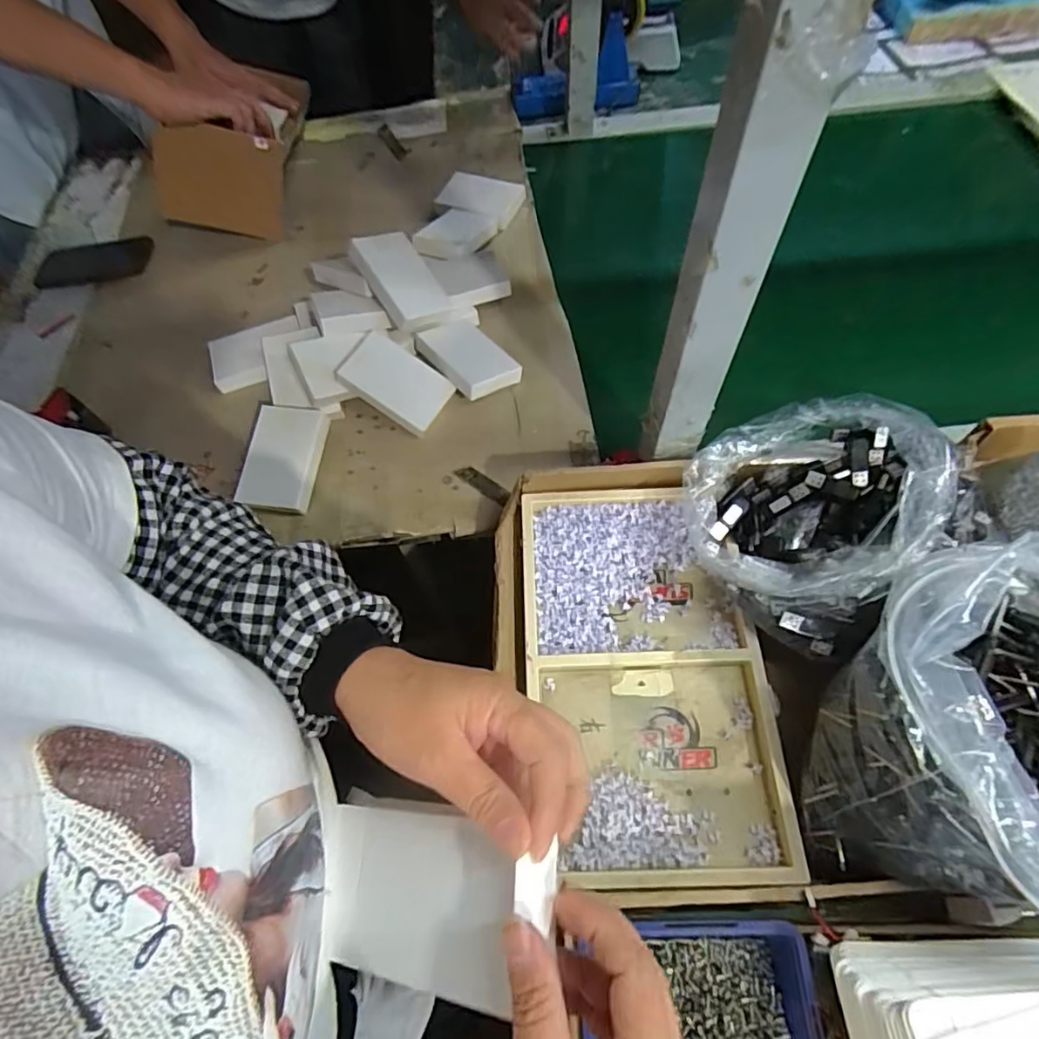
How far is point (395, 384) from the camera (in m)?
0.627
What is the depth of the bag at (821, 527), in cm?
48.8
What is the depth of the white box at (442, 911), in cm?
27.2
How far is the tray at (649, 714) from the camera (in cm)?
48.9
